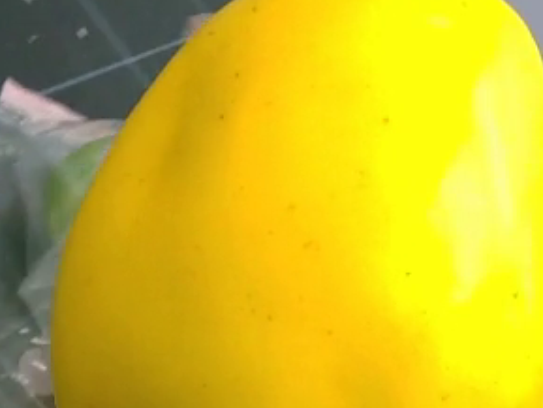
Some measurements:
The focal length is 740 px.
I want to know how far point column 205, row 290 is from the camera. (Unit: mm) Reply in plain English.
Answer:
Relative to the camera, point column 205, row 290 sits at a depth of 73 mm.
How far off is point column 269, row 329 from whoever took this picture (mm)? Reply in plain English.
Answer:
Point column 269, row 329 is at a depth of 71 mm.
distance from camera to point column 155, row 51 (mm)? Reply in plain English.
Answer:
Point column 155, row 51 is at a depth of 553 mm.
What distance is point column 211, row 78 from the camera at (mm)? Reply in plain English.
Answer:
In this image, the depth of point column 211, row 78 is roughly 83 mm.
